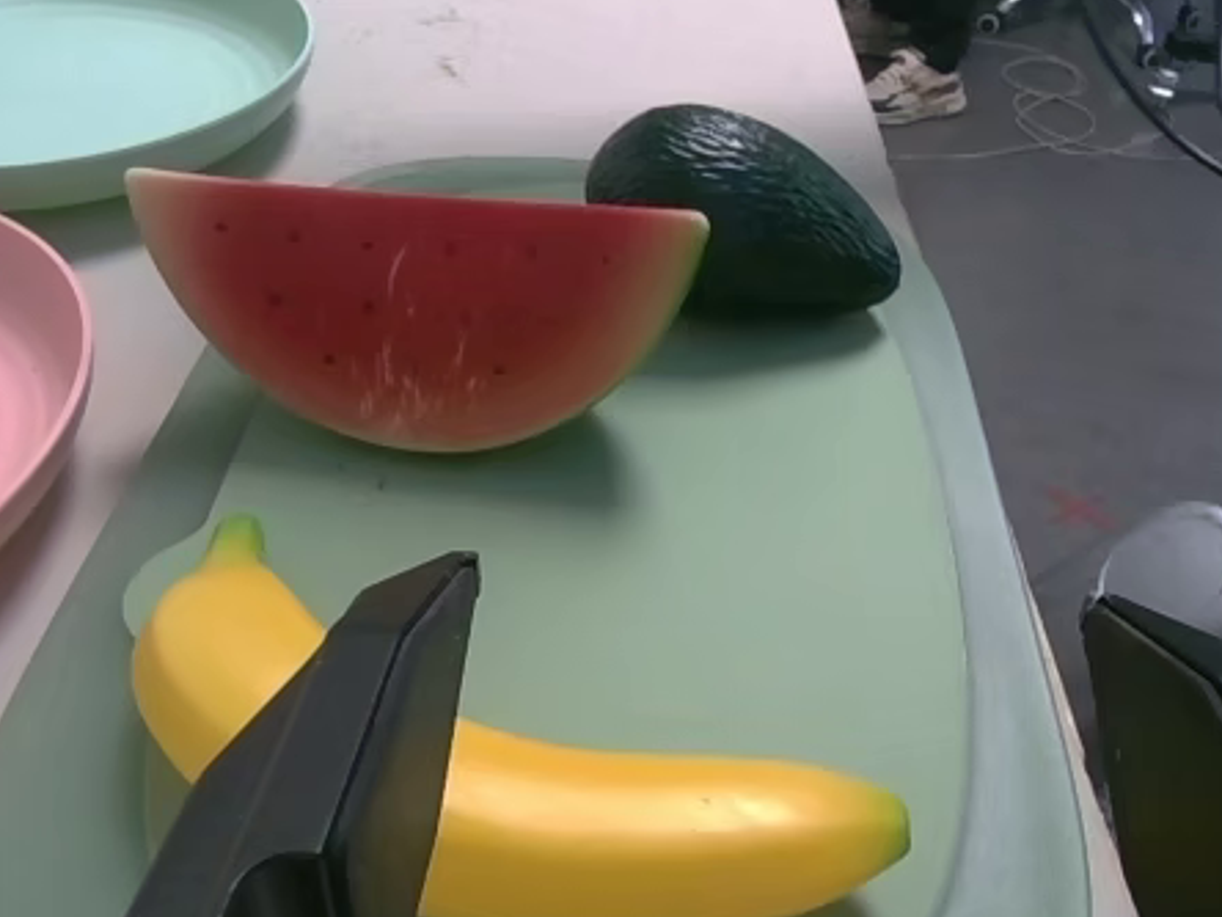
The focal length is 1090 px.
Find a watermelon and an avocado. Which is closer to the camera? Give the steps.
Watermelon: pixel (405, 318), depth ≈ 25.8 cm
Avocado: pixel (796, 246), depth ≈ 32.1 cm
Compare the depths: 25.8 < 32.1
Answer: watermelon
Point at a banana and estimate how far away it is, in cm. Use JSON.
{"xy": [565, 846], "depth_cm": 18.6}
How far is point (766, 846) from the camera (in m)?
0.189
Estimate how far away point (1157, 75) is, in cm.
207.4
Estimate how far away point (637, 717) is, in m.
0.239
